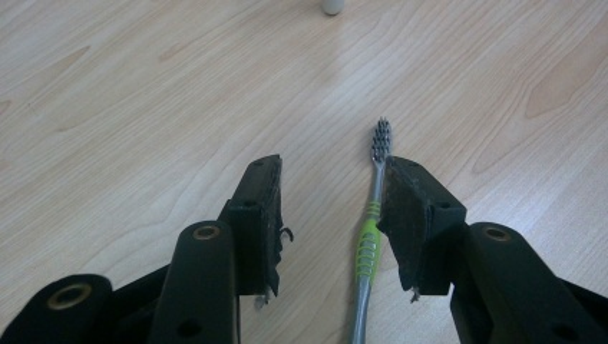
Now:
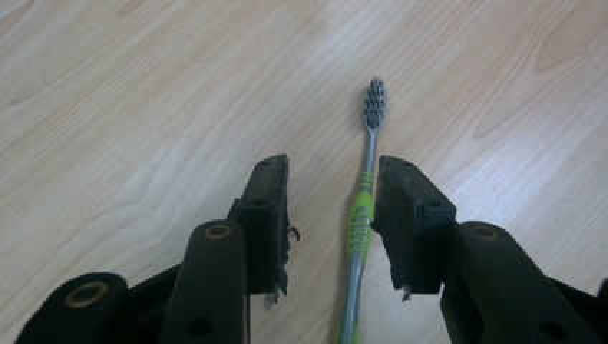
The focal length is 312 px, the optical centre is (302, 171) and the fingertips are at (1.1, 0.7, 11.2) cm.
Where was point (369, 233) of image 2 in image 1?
[376, 257]
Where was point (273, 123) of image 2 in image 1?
[289, 156]
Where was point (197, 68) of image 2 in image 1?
[224, 105]
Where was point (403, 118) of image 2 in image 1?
[407, 155]
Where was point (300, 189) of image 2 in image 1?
[312, 216]
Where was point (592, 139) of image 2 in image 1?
[581, 179]
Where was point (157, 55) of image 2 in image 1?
[190, 93]
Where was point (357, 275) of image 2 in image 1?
[364, 298]
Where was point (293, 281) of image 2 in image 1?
[302, 303]
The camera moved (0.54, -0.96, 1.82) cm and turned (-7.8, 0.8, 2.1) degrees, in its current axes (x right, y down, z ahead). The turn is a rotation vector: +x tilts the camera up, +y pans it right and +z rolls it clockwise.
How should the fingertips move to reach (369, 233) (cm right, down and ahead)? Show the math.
Match in image 1: (376, 257)
Lens distortion: small
With the camera's turn undone = (376, 257) rotated by (7.8, -0.8, -2.1) degrees = (372, 210)
Parallax in y = 210 - 233 = -23 px
Pixels from centre = 210 - 171 = 39 px
Depth = (focal length × move down - pixels from centre × move ahead) / parallax = (312 × (-0.96) - 39 × 1.82) / (-23) = (-299.52 - 70.98) / (-23) = -370.5 / (-23) = 16.1 cm
Right of the camera = (x - centre x) × depth / focal length = (369 - 302) × 16.1 / 312 = 3.5 cm
Down from the camera = (y - centre y) × depth / focal length = (233 - 171) × 16.1 / 312 = 3.2 cm
Offset = (right, down, depth) - fingertips = (3.5, 3.2, 16.1) - (1.1, 0.7, 11.2) = (2.4, 2.5, 4.9) cm
Between the fingers? no
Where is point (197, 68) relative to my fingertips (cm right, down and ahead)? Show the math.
Match in image 1: (224, 105)
Lens distortion: small
With the camera's turn undone = (224, 105) rotated by (7.8, -0.8, -2.1) degrees = (213, 62)
Parallax in x = 213 - 197 = 16 px
Pixels from centre = 213 - 302 = -89 px
Depth = (focal length × move right - pixels from centre × move ahead) / parallax = (312 × 0.54 - (-89) × 1.82) / 16 = (168.48 - (-161.98)) / 16 = 330.46 / 16 = 20.7 cm
Right of the camera = (x - centre x) × depth / focal length = (197 - 302) × 20.7 / 312 = -7.0 cm
Down from the camera = (y - centre y) × depth / focal length = (68 - 171) × 20.7 / 312 = -6.8 cm
Offset = (right, down, depth) - fingertips = (-7.0, -6.8, 20.7) - (1.1, 0.7, 11.2) = (-8.1, -7.5, 9.5) cm
Between the fingers? no
